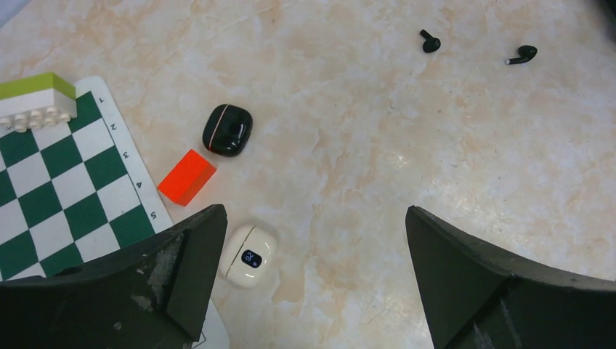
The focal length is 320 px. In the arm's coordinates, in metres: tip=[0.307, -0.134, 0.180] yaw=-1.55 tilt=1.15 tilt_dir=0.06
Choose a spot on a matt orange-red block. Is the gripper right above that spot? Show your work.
Matt orange-red block: pixel (187, 177)
Spot straight below the gripper: (324, 240)
Error right in the image ≈ -0.129 m
Error up in the image ≈ 0.056 m
Image right, in the arm's axes = (cos(yaw), sin(yaw)) = (cos(-1.55), sin(-1.55)) = (0.021, -1.000)
Image up, in the arm's axes = (-sin(yaw), cos(yaw)) = (1.000, 0.021)
Move = error right * image right + error up * image up = -0.129 * (0.021, -1.000) + 0.056 * (1.000, 0.021) = (0.053, 0.130) m
New position = tip + move = (0.307, -0.134) + (0.053, 0.130) = (0.360, -0.004) m
Distance to move = sqrt(0.053^2 + 0.130^2) = 0.140 m
Lined up (within 0.02 m)? 0.140 >= 0.02, so no
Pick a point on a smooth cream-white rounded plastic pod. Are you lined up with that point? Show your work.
Smooth cream-white rounded plastic pod: pixel (249, 254)
Spot straight below the gripper: (324, 240)
Error right in the image ≈ -0.066 m
Error up in the image ≈ -0.016 m
Image right, in the arm's axes = (cos(yaw), sin(yaw)) = (cos(-1.55), sin(-1.55)) = (0.021, -1.000)
Image up, in the arm's axes = (-sin(yaw), cos(yaw)) = (1.000, 0.021)
Move = error right * image right + error up * image up = -0.066 * (0.021, -1.000) + (-0.016) * (1.000, 0.021) = (-0.017, 0.066) m
New position = tip + move = (0.307, -0.134) + (-0.017, 0.066) = (0.290, -0.068) m
Distance to move = sqrt((-0.017)^2 + 0.066^2) = 0.068 m
Lined up (within 0.02 m)? 0.068 >= 0.02, so no
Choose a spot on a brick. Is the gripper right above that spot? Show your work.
Brick: pixel (36, 98)
Spot straight below the gripper: (324, 240)
Error right in the image ≈ -0.290 m
Error up in the image ≈ 0.135 m
Image right, in the arm's axes = (cos(yaw), sin(yaw)) = (cos(-1.55), sin(-1.55)) = (0.021, -1.000)
Image up, in the arm's axes = (-sin(yaw), cos(yaw)) = (1.000, 0.021)
Move = error right * image right + error up * image up = -0.290 * (0.021, -1.000) + 0.135 * (1.000, 0.021) = (0.129, 0.293) m
New position = tip + move = (0.307, -0.134) + (0.129, 0.293) = (0.436, 0.159) m
Distance to move = sqrt(0.129^2 + 0.293^2) = 0.320 m
Lined up (within 0.02 m)? 0.320 >= 0.02, so no
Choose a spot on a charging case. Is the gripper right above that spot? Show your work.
Charging case: pixel (227, 129)
Spot straight below the gripper: (324, 240)
Error right in the image ≈ -0.095 m
Error up in the image ≈ 0.106 m
Image right, in the arm's axes = (cos(yaw), sin(yaw)) = (cos(-1.55), sin(-1.55)) = (0.021, -1.000)
Image up, in the arm's axes = (-sin(yaw), cos(yaw)) = (1.000, 0.021)
Move = error right * image right + error up * image up = -0.095 * (0.021, -1.000) + 0.106 * (1.000, 0.021) = (0.104, 0.097) m
New position = tip + move = (0.307, -0.134) + (0.104, 0.097) = (0.411, -0.037) m
Distance to move = sqrt(0.104^2 + 0.097^2) = 0.142 m
Lined up (within 0.02 m)? 0.142 >= 0.02, so no
